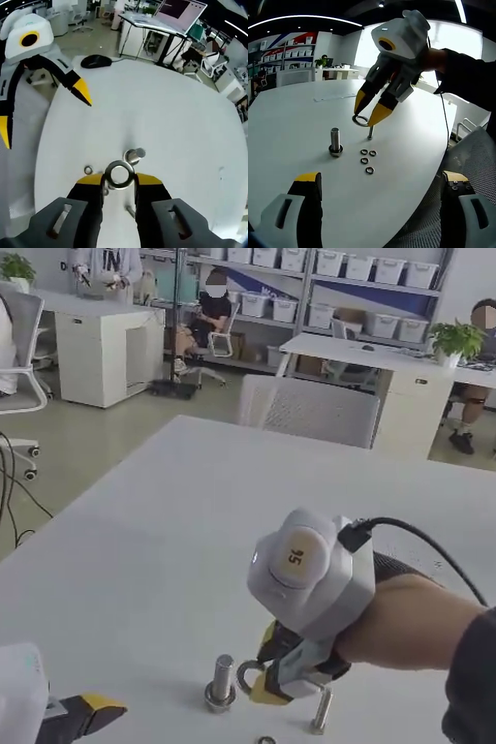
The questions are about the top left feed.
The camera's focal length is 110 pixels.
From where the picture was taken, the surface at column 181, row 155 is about 262 mm away.
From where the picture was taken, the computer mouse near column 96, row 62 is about 324 mm away.
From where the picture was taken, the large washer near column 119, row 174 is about 213 mm away.
